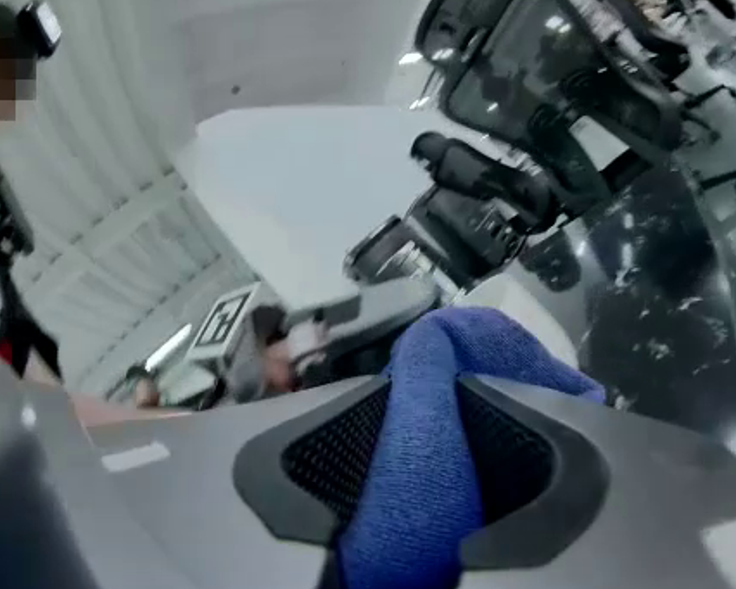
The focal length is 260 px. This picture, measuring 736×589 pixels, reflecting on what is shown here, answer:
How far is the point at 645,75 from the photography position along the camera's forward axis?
317 mm

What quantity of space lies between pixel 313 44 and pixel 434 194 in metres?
4.438

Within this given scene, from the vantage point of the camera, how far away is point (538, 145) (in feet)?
2.062

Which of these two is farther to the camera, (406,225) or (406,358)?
(406,225)

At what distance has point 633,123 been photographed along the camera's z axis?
380mm

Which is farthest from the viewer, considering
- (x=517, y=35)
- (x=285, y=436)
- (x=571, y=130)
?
(x=571, y=130)

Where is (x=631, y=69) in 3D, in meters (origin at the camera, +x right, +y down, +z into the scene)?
(0.704, -0.608, 0.316)

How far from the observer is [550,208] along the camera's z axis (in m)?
1.011

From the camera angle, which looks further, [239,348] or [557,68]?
[557,68]

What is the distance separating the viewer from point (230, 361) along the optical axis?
0.155 meters

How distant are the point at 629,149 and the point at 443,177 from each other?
3.093ft

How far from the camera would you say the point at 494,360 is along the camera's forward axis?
4.20 inches

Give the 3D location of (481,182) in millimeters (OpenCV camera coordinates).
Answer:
(576, -580, 1177)

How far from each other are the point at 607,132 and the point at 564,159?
18.8 cm

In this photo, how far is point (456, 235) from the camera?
6.668 ft

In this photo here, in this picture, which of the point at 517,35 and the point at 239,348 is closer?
the point at 239,348

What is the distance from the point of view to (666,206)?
0.411 feet

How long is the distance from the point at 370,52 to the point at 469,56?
18.490 ft

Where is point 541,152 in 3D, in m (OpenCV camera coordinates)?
(0.553, -0.454, 0.641)

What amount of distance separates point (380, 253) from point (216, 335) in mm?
1568

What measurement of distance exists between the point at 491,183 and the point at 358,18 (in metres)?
5.113

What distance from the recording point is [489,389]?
0.089 m

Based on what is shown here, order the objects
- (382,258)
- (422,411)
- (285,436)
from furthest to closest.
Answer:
(382,258) → (422,411) → (285,436)
